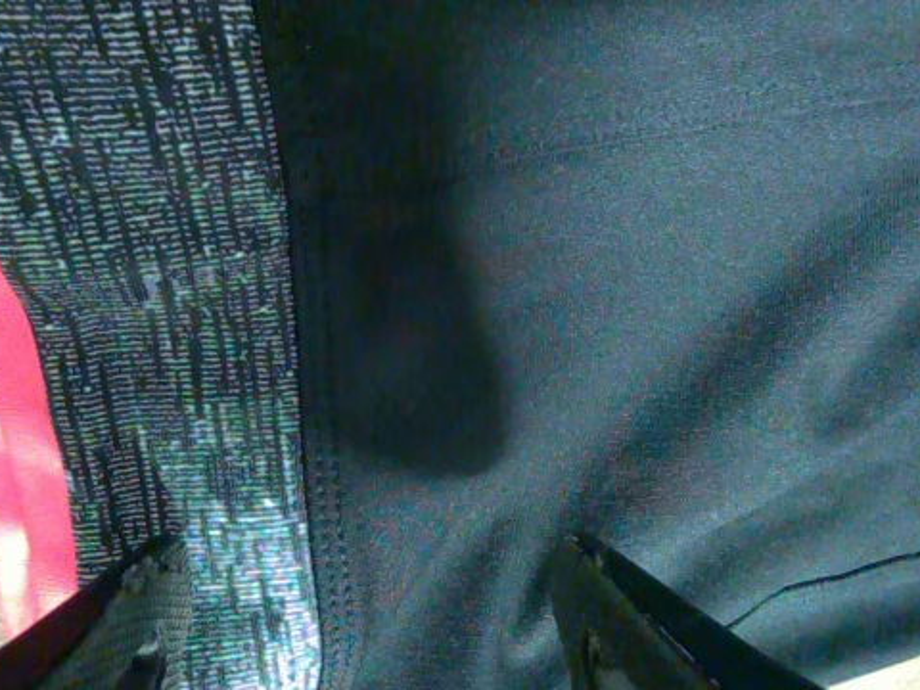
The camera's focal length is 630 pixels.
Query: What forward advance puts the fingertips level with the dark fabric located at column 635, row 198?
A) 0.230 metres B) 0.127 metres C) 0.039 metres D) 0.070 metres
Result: C) 0.039 metres
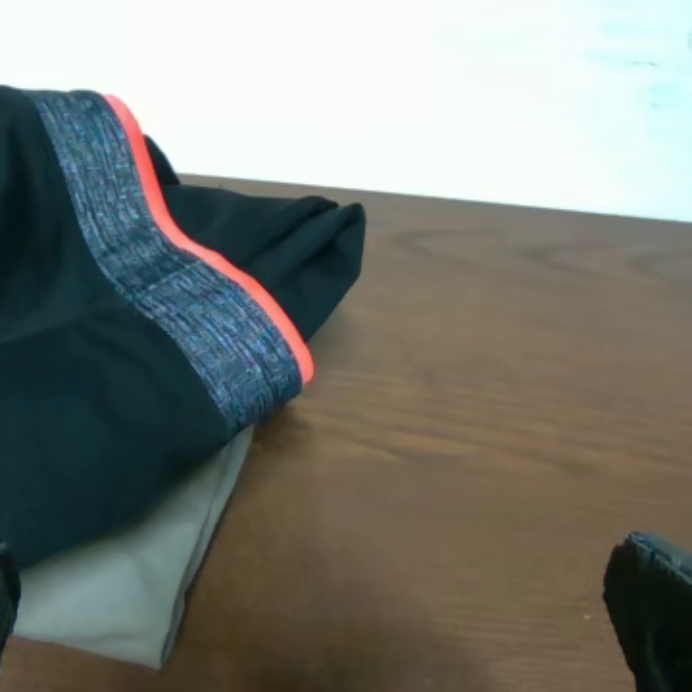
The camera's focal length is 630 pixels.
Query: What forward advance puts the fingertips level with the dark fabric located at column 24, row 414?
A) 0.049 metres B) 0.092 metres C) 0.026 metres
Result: B) 0.092 metres
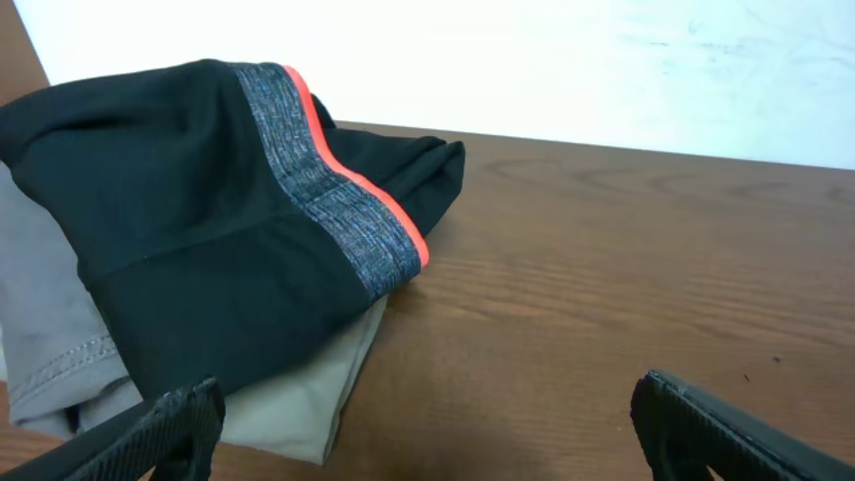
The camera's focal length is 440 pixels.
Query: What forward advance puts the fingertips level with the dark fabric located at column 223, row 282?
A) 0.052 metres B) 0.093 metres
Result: B) 0.093 metres
